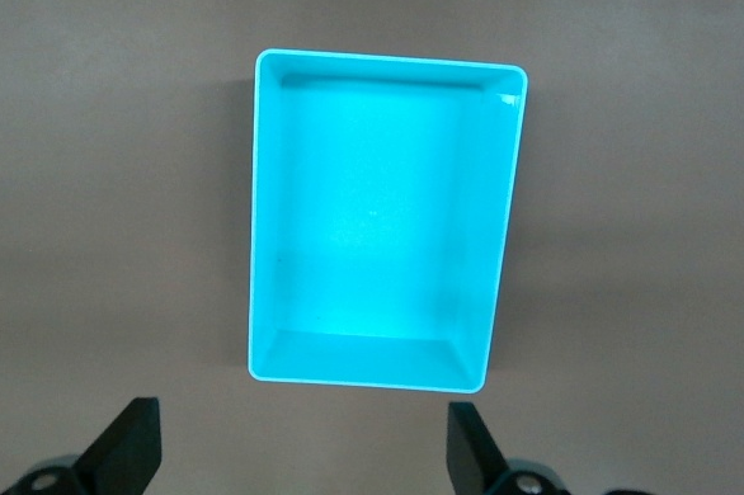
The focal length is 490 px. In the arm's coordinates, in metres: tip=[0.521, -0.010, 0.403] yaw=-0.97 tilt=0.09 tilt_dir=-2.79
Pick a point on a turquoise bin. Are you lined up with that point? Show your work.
Turquoise bin: at (384, 155)
Going straight down, the gripper lands at: (335, 216)
Gap right in the picture ≈ 0.054 m
Gap up in the picture ≈ 0.068 m
Picture right, in the arm's axes = (cos(yaw), sin(yaw)) = (cos(-0.97), sin(-0.97)) = (0.565, -0.825)
Picture up, in the arm's axes = (-sin(yaw), cos(yaw)) = (0.825, 0.565)
Move = gap right · picture right + gap up · picture up = 0.054 · (0.565, -0.825) + 0.068 · (0.825, 0.565) = (0.087, -0.006) m
New position = tip + move = (0.521, -0.010) + (0.087, -0.006) = (0.608, -0.016) m
Distance to move = √(0.087² + (-0.006)²) = 0.087 m
Lined up (within 0.02 m)? 0.087 ≥ 0.02, so no
